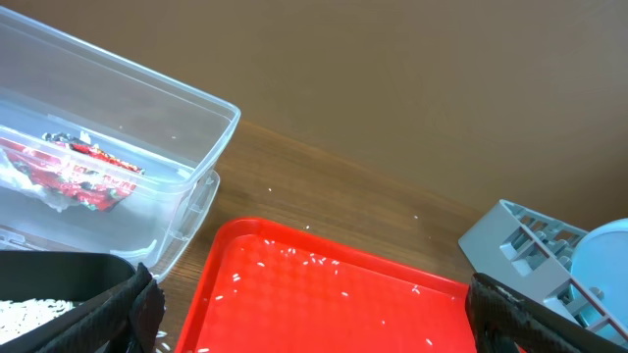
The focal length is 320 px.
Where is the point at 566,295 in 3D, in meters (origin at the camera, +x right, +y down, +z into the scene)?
(0.308, 0.145, 0.384)

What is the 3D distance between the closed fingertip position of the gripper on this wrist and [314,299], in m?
0.234

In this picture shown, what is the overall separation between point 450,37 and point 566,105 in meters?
0.281

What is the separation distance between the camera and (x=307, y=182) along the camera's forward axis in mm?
505

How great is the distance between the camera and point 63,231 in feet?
0.840

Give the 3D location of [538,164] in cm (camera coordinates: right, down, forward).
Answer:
(47.7, -2.8, 67.2)

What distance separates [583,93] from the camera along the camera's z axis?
59.7cm

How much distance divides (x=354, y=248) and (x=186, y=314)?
0.225m

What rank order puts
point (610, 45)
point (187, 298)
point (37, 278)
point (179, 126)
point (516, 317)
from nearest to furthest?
point (516, 317) → point (37, 278) → point (187, 298) → point (179, 126) → point (610, 45)

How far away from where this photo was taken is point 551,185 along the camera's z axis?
70.1 centimetres

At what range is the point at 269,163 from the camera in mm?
504

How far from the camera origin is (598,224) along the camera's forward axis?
762 mm

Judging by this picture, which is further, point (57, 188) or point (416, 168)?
point (416, 168)

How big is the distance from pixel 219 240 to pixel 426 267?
0.962ft

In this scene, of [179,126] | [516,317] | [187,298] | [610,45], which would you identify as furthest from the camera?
[610,45]

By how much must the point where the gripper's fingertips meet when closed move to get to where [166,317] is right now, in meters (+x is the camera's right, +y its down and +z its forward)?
(-0.112, 0.073, 0.146)

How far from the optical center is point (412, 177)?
26.69 inches

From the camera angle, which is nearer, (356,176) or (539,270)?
(539,270)

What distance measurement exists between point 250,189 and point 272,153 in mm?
122

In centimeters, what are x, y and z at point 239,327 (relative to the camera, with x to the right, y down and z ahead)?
(-6.0, 12.1, 25.7)

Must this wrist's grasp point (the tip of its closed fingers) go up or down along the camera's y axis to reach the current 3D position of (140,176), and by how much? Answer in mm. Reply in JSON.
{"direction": "up", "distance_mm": 34}

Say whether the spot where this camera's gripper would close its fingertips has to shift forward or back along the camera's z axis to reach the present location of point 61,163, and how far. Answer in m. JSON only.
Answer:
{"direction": "forward", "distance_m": 0.104}

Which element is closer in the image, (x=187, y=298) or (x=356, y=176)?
(x=187, y=298)

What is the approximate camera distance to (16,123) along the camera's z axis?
34.0 cm

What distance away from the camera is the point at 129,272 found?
0.222 meters

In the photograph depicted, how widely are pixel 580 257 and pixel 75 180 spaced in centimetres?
57.6

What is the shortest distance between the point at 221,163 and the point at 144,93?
13.4cm
